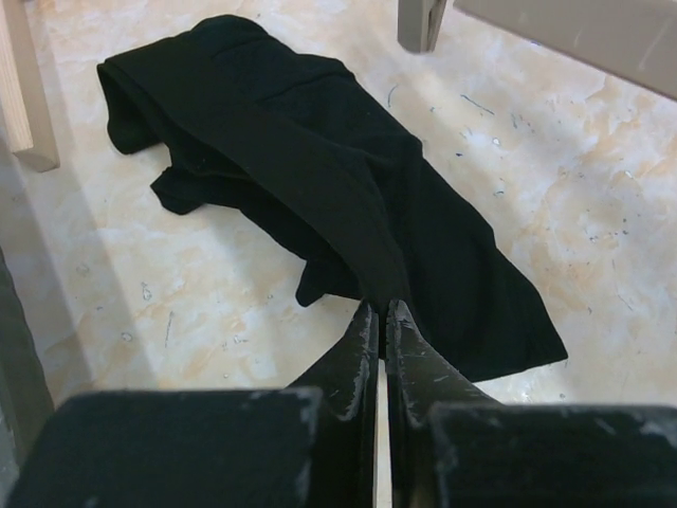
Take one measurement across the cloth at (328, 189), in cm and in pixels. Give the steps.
True size ~ 28.8 cm
Edges: (133, 50), (565, 357)
Size in pixels = sqrt((565 - 133)**2 + (357 - 50)**2) = 530 px
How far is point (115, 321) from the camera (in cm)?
24.3
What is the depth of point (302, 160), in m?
0.221
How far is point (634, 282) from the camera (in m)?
0.262
